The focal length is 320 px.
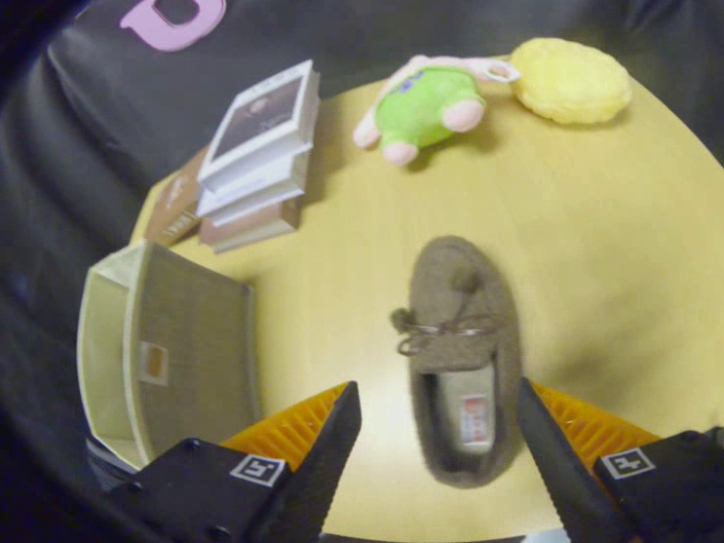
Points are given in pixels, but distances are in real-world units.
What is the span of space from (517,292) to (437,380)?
4.94 inches

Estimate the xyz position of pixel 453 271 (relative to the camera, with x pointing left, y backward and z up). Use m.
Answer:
(-0.069, -0.235, 0.000)

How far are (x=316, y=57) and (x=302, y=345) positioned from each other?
0.739m

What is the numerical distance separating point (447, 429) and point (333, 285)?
0.713 ft

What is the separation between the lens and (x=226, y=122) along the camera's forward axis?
1.591 feet

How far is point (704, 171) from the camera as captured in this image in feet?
0.676

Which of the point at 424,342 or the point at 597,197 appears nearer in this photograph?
the point at 424,342

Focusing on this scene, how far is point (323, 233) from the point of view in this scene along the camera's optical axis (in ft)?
1.349

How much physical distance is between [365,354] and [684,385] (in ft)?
1.044

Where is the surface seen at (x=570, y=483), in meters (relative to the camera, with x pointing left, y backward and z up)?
(-0.055, -0.059, -0.075)

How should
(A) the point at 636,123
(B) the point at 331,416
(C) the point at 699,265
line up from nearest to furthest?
(B) the point at 331,416, (C) the point at 699,265, (A) the point at 636,123

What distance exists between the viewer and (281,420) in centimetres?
11.2

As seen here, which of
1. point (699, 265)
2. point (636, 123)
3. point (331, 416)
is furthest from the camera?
point (636, 123)

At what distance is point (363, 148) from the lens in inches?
18.44

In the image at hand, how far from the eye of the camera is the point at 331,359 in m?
0.323

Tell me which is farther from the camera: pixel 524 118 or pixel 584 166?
pixel 524 118

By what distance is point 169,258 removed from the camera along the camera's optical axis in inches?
11.60

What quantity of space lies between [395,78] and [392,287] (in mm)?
309

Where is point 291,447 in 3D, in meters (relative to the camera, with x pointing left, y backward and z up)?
(0.028, -0.092, -0.068)

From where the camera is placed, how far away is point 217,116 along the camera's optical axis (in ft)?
2.507

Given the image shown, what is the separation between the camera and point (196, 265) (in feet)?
1.093

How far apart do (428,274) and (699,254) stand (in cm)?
30.1

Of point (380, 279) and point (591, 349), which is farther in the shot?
point (380, 279)
